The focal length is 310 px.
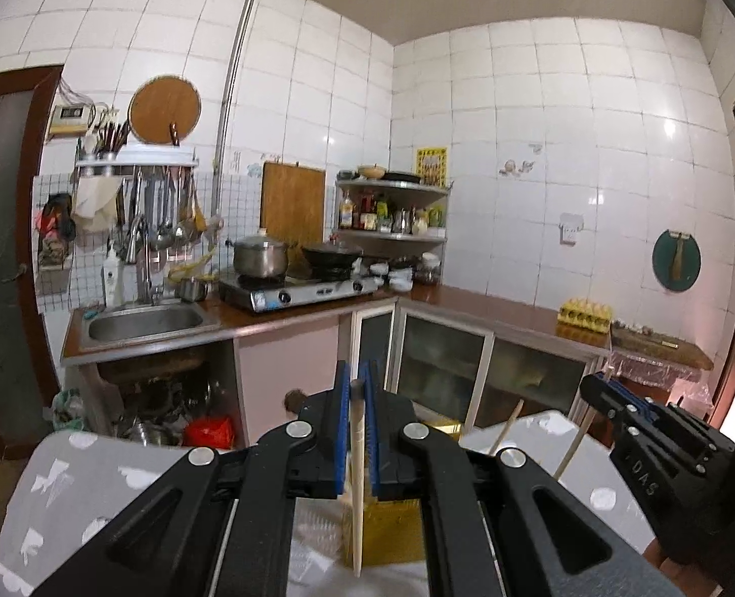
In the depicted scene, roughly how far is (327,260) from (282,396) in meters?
0.677

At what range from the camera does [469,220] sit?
191.4cm

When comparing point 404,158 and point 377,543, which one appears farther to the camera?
point 404,158

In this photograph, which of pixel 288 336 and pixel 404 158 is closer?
pixel 288 336

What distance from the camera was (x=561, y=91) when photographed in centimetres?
131.1

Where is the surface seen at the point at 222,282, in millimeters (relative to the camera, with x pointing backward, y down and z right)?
(-1291, -71, -644)

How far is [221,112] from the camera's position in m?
1.253

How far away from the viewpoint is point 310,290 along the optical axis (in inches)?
51.42

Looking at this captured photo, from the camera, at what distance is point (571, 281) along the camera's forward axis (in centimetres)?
152.3

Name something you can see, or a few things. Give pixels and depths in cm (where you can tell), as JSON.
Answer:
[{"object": "egg tray", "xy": [586, 315], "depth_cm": 125.3}, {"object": "yellow box", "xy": [391, 527]}, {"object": "pale wooden chopstick", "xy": [356, 482]}, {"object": "pot", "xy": [260, 256], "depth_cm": 122.8}, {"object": "utensil rack", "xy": [154, 209], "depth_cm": 110.7}, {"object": "sink", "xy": [145, 322], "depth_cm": 94.3}]

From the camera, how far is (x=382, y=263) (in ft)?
7.171

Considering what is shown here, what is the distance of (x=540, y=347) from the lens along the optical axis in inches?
46.07

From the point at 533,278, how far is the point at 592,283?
1.218 ft

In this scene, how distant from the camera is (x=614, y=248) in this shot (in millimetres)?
1318

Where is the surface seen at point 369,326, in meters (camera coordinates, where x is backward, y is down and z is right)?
(-1.546, 0.137, 0.008)

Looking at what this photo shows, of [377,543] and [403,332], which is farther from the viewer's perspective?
[403,332]

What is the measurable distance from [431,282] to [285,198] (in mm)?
1065

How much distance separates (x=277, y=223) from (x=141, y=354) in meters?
1.059
